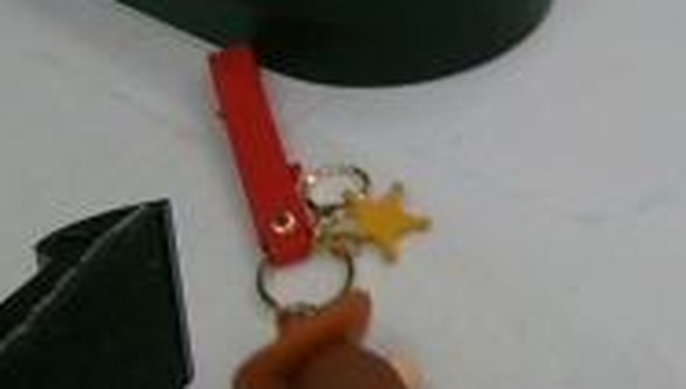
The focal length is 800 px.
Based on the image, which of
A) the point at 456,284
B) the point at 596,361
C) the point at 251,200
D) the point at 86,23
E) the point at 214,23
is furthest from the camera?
the point at 86,23

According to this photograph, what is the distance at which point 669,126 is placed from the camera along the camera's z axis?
273 mm

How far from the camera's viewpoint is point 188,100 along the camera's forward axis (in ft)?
1.033

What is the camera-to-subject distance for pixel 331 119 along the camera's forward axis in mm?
299

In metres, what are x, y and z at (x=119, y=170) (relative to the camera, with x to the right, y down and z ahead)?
(-0.075, -0.008, 0.290)

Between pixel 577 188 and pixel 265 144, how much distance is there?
0.347 ft

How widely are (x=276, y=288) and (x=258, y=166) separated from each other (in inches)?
1.85

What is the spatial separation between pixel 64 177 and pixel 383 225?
0.375 feet

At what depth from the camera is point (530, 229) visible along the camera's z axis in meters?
0.248

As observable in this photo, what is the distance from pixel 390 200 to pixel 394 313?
0.141ft

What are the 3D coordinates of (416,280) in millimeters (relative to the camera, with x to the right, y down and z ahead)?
(23, 26, 240)

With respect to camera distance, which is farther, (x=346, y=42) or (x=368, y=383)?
(x=346, y=42)

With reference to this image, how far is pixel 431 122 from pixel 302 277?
82 millimetres

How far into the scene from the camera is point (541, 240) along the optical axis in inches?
9.62

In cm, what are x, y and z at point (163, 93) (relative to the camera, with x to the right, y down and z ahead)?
(-6.7, -3.9, 32.1)

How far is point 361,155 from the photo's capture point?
28.3 cm

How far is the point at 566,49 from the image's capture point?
0.313 metres

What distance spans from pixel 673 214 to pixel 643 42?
9.7 cm

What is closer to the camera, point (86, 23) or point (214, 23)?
point (214, 23)

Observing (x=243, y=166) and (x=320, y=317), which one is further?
(x=243, y=166)

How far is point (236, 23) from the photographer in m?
0.320

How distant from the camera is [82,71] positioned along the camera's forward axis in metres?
0.339

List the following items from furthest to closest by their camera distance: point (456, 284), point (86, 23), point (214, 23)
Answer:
point (86, 23)
point (214, 23)
point (456, 284)
